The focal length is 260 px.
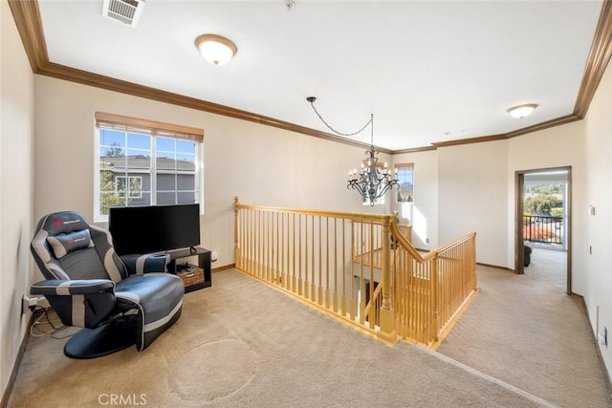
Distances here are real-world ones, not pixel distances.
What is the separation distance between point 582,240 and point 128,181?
6.52 meters

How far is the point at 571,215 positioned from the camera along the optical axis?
4.07 metres

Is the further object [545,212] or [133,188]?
[545,212]

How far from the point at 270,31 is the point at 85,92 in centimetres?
227

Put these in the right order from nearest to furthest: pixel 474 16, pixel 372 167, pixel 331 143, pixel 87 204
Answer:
1. pixel 474 16
2. pixel 87 204
3. pixel 372 167
4. pixel 331 143

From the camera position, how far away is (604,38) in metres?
2.08

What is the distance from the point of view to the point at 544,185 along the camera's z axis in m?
8.14

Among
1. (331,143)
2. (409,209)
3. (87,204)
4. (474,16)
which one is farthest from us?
(409,209)

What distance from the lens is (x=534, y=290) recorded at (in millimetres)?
4254

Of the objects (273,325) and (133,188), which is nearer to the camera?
(273,325)

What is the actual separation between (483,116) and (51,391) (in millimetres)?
5813

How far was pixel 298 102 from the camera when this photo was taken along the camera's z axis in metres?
3.67

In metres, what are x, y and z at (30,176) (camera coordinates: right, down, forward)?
(-2.52, -0.25, 2.33)

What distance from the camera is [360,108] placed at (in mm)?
3867

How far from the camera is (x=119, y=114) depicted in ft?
9.88

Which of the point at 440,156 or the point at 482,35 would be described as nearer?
the point at 482,35

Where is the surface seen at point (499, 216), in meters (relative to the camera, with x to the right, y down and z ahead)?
(4.08, 0.26, 5.37)

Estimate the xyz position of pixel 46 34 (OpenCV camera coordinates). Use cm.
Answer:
(-217, -142, 213)

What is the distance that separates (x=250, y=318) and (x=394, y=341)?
1.32 metres

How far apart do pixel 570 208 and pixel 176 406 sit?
5749mm

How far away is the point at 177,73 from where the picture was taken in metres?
2.80

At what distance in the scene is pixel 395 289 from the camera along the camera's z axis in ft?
7.80

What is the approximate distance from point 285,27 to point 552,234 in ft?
32.6
